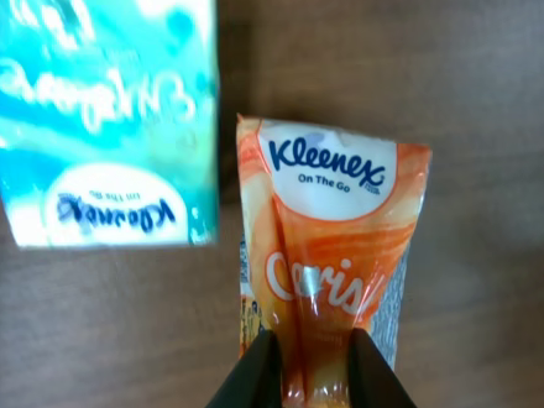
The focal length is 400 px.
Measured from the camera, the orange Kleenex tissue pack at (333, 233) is 3.4 inches away.
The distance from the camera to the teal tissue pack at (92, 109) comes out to 3.9 inches.
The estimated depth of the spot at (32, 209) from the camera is 4.2 inches.
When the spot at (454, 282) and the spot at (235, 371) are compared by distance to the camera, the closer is the spot at (235, 371).
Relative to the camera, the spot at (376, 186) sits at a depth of 3.5 inches.
